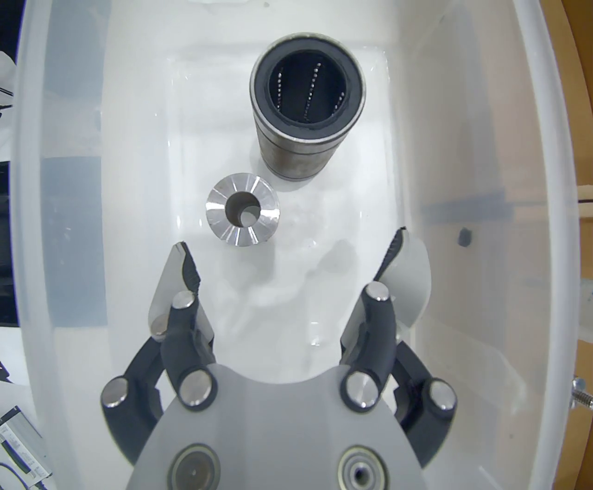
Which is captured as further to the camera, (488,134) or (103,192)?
(103,192)

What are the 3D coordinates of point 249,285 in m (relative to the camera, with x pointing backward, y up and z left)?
(-0.160, -0.037, 0.030)

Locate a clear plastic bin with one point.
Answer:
[60,186]

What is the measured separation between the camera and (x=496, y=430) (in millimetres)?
90

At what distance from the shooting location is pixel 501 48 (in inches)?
3.20

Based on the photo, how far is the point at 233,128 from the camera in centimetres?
15.9

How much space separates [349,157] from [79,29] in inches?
9.30

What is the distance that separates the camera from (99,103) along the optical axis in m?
0.152

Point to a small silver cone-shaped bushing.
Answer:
(242, 215)

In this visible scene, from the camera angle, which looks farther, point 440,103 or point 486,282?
point 440,103

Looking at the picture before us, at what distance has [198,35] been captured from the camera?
15.4cm

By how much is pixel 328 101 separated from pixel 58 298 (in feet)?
0.738

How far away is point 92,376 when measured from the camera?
155 mm

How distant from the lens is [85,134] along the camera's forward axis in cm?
15.2

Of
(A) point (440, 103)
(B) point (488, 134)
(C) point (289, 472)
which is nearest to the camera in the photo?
(C) point (289, 472)

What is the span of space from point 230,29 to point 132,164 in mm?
122

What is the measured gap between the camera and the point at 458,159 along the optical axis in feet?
0.364

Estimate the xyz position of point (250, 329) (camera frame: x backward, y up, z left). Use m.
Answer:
(-0.161, -0.069, 0.029)

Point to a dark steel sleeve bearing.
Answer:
(308, 115)

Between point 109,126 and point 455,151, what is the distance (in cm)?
22.3
